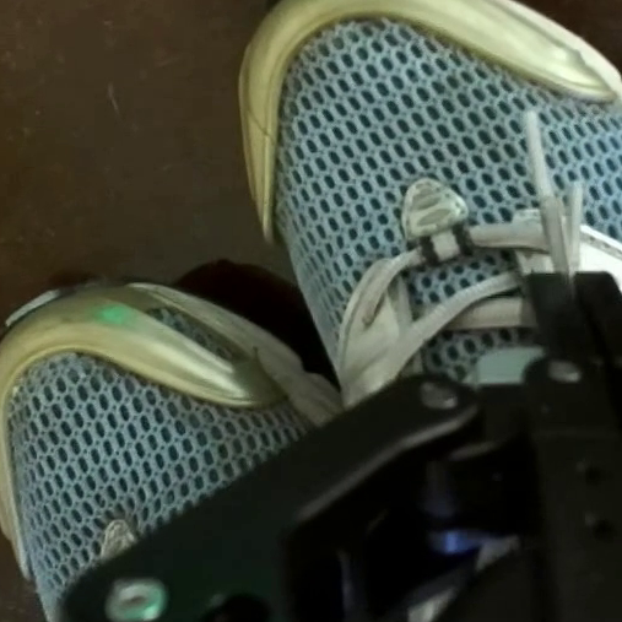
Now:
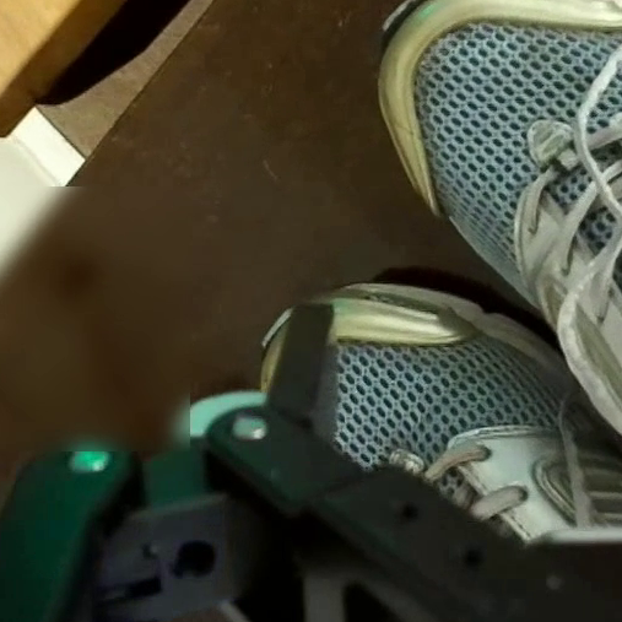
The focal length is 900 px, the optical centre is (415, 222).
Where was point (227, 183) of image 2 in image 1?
[57, 93]
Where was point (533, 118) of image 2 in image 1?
[422, 172]
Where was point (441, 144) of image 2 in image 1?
[296, 160]
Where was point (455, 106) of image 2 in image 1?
[330, 119]
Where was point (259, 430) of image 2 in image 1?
on the gripper
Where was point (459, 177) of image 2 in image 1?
[305, 211]
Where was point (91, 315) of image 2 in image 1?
out of view
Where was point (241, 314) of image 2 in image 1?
[23, 257]
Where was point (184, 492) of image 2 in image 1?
on the gripper
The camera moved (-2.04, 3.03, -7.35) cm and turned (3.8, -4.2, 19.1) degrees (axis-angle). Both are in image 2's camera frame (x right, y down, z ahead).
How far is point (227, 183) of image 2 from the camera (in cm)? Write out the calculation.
In image 1: (57, 93)
Lens distortion: small
Corrected for the turn = (57, 93) rotated by (-3.8, 4.2, -19.1) degrees = (119, 265)
Shift in x = 119 − 227 = -108 px
Pixels from centre = 119 − 415 = -296 px
Depth = (focal length × move right − pixels from centre × move ahead) ÷ shift = (900 × (-2.04) − (-296) × (-7.35)) ÷ (-108) = (-1836 − 2175.6) ÷ (-108) = -4011.6 ÷ (-108) = 37.1 cm
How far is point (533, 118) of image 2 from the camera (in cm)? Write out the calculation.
In image 1: (422, 172)
Lens distortion: small
Corrected for the turn = (422, 172) rotated by (-3.8, 4.2, -19.1) degrees = (480, 220)
Shift in y = 220 − 118 = 102 px
Pixels from centre = 220 − 222 = -2 px
Depth = (focal length × move down − pixels from centre × move ahead) ÷ shift = (900 × 3.03 − (-2) × (-7.35)) ÷ 102 = (2727 − 14.7) ÷ 102 = 2712.3 ÷ 102 = 26.6 cm
